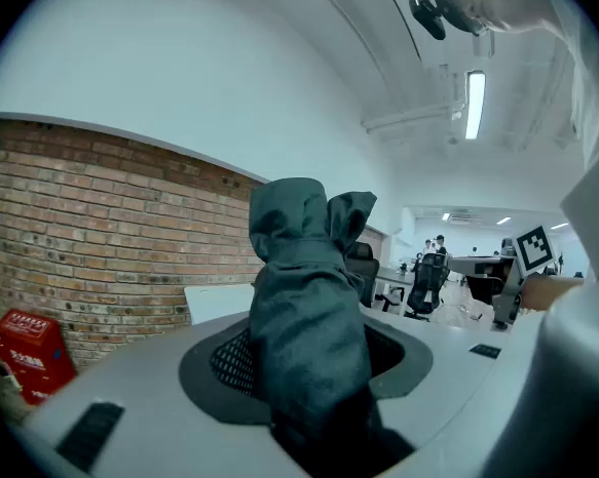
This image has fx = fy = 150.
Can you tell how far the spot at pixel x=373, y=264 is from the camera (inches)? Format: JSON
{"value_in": 56.3}
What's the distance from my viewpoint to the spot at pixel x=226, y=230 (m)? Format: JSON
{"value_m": 0.860}
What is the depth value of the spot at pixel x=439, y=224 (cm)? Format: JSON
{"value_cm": 406.8}
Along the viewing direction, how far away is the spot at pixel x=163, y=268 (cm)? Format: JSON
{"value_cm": 63.3}
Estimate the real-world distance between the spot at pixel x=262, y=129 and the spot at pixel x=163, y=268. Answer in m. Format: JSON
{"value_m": 0.928}
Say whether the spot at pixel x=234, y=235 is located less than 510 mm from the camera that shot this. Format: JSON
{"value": false}
